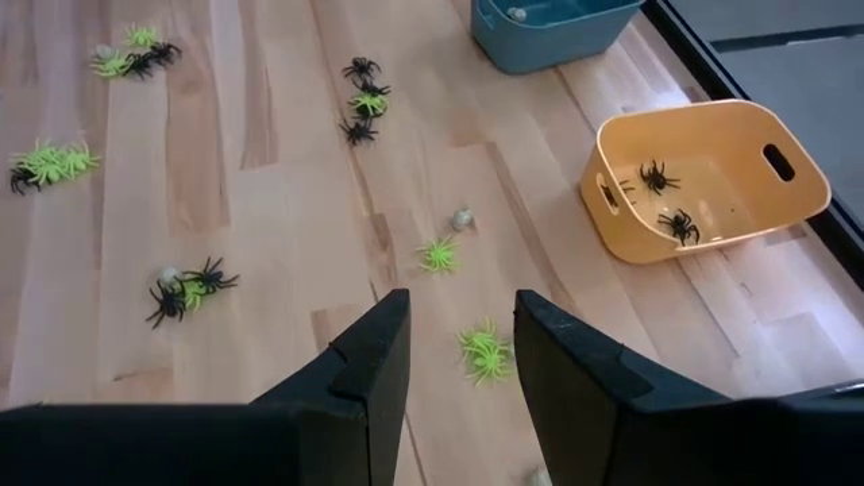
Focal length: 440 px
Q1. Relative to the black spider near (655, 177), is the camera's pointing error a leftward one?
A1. Yes.

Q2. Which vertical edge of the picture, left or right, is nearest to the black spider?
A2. Right.

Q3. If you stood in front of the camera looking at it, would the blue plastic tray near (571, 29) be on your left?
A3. Yes.

